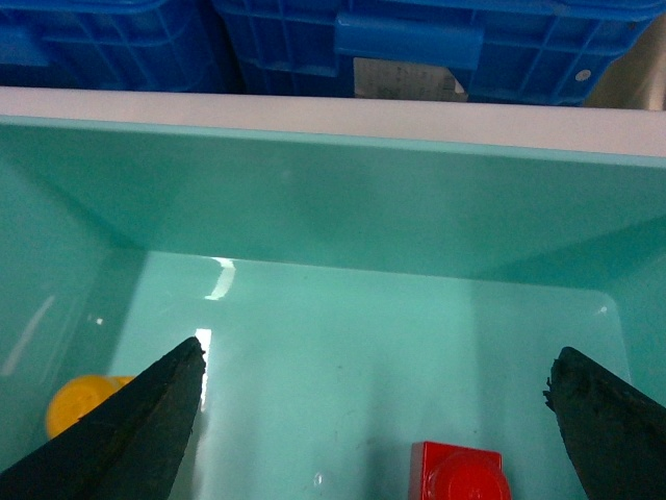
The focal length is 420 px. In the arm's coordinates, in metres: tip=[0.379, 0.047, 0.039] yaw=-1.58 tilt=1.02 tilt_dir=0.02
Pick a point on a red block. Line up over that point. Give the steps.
Red block: pixel (458, 474)
Going straight down, the gripper lands at: (370, 418)
Gap right in the image ≈ 0.028 m
Gap up in the image ≈ -0.025 m
Image right, in the arm's axes = (cos(yaw), sin(yaw)) = (cos(-1.58), sin(-1.58)) = (-0.009, -1.000)
Image up, in the arm's axes = (-sin(yaw), cos(yaw)) = (1.000, -0.009)
Move = gap right × image right + gap up × image up = 0.028 × (-0.009, -1.000) + (-0.025) × (1.000, -0.009) = (-0.025, -0.028) m
New position = tip + move = (0.379, 0.047) + (-0.025, -0.028) = (0.354, 0.019) m
Distance to move = √((-0.025)² + (-0.028)²) = 0.038 m
Already lined up (within 0.02 m)? 0.038 ≥ 0.02, so no
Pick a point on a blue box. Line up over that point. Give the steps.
Blue box: pixel (281, 42)
Going straight down, the gripper lands at: (370, 418)
Gap right in the image ≈ -0.065 m
Gap up in the image ≈ 0.275 m
Image right, in the arm's axes = (cos(yaw), sin(yaw)) = (cos(-1.58), sin(-1.58)) = (-0.009, -1.000)
Image up, in the arm's axes = (-sin(yaw), cos(yaw)) = (1.000, -0.009)
Move = gap right × image right + gap up × image up = -0.065 × (-0.009, -1.000) + 0.275 × (1.000, -0.009) = (0.276, 0.063) m
New position = tip + move = (0.379, 0.047) + (0.276, 0.063) = (0.655, 0.110) m
Distance to move = √(0.276² + 0.063²) = 0.283 m
Already lined up (within 0.02 m)? 0.283 ≥ 0.02, so no
